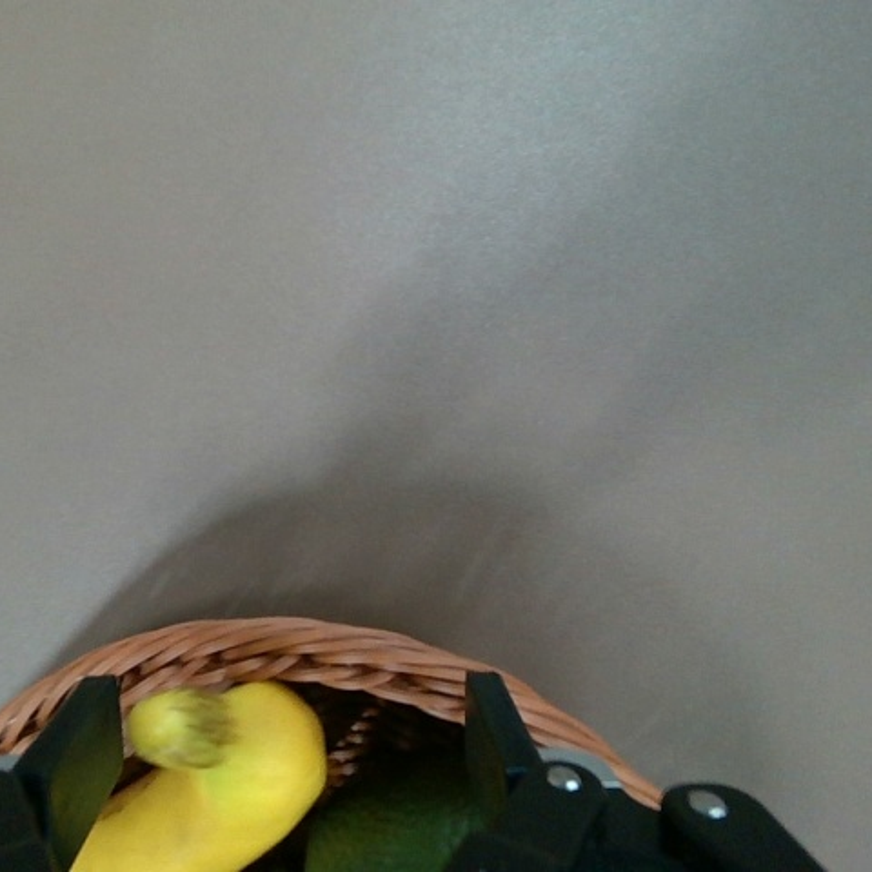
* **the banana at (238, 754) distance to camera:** 7 inches
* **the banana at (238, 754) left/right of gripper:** left
